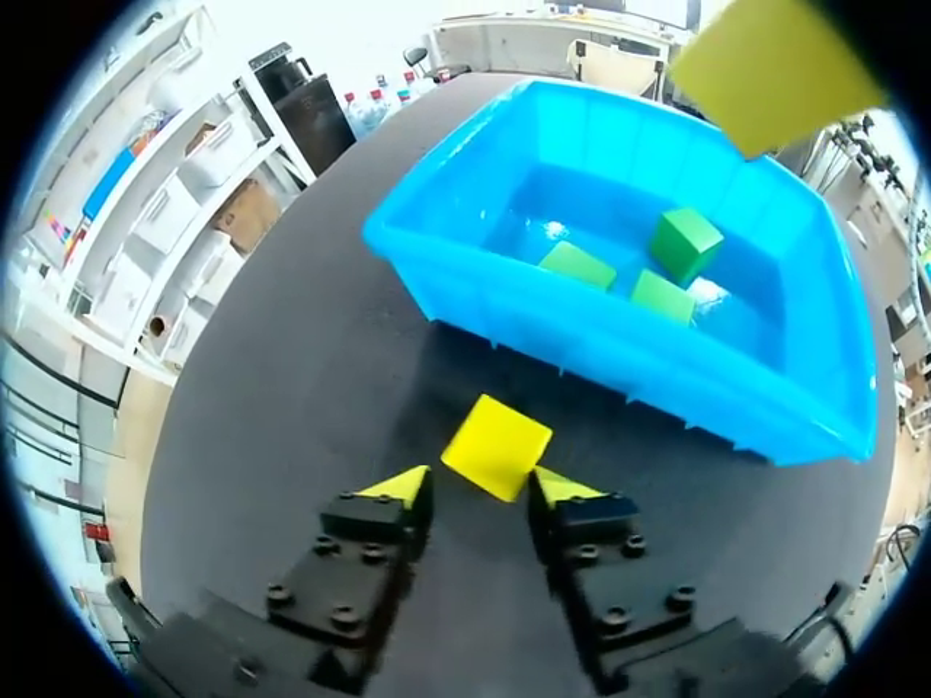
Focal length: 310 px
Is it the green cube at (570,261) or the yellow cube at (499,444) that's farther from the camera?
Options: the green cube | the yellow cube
the green cube
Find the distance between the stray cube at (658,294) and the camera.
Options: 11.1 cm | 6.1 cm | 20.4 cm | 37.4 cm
11.1 cm
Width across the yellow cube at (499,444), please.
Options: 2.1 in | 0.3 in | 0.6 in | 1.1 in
1.1 in
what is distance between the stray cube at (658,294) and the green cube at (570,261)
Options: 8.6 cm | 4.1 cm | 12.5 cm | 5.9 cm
4.1 cm
